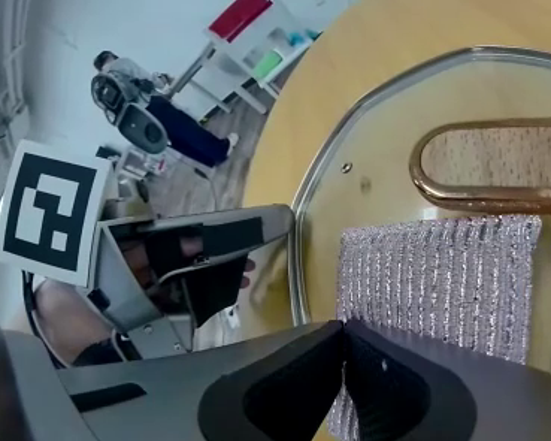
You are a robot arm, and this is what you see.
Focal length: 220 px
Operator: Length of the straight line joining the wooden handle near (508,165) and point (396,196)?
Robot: Best guess: 9.8 centimetres.
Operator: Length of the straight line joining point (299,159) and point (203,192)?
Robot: Best guess: 219.3 centimetres.
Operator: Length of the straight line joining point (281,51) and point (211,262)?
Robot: Best guess: 140.1 centimetres.
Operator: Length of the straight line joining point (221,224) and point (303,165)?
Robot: Best guess: 11.5 centimetres.
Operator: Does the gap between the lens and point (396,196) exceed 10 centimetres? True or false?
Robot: true
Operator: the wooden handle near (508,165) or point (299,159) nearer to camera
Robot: Looks like the wooden handle near (508,165).
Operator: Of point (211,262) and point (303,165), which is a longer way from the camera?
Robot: It would be point (303,165).
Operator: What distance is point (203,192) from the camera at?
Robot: Depth: 229.2 centimetres.
